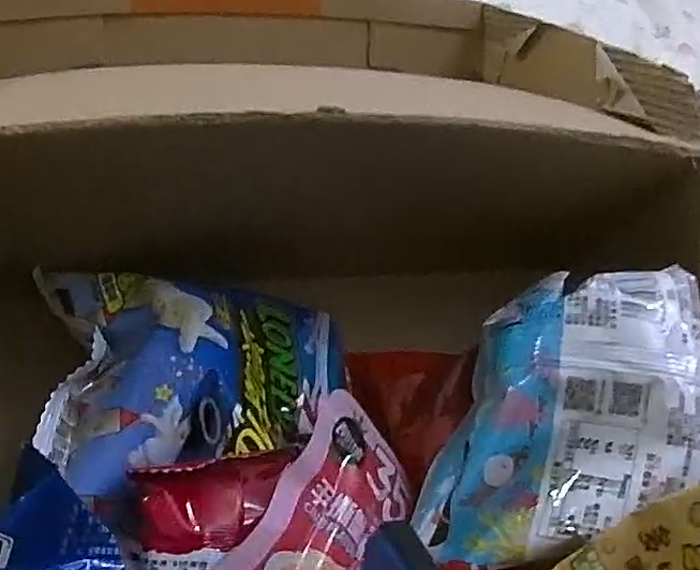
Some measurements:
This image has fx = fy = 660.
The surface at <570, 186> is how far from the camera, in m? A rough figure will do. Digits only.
0.23
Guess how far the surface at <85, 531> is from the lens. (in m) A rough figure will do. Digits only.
0.13
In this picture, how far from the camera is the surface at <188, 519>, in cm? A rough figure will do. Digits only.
15
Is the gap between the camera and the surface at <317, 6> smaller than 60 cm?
Yes
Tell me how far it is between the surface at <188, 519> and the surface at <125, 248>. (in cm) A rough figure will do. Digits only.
10
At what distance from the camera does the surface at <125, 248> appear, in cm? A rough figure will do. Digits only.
21
